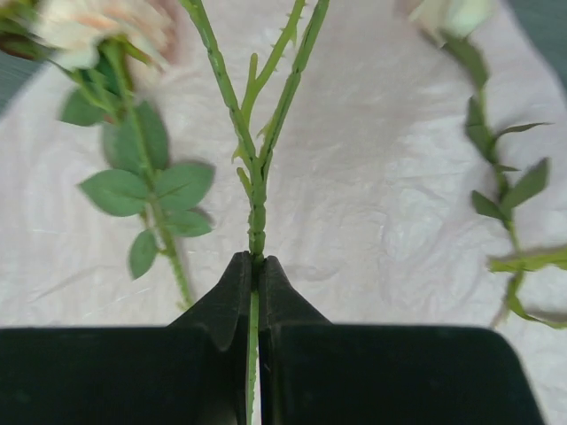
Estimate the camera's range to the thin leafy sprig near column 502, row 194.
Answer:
9.7 inches
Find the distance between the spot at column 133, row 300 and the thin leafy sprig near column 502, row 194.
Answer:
11.0 inches
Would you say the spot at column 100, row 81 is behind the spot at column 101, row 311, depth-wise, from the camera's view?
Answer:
no
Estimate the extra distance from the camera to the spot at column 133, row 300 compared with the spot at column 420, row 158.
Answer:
2.1 inches
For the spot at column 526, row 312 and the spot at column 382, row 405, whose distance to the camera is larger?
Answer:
the spot at column 526, row 312
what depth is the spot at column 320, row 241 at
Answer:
10.7 inches
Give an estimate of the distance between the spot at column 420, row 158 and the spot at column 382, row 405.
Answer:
9.4 inches
